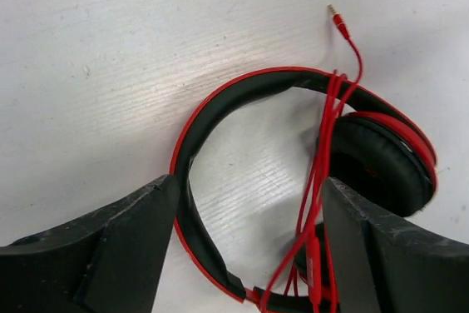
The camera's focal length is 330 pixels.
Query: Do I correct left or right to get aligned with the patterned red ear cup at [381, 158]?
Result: right
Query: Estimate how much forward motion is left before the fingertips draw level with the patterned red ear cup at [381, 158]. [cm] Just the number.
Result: 4.2
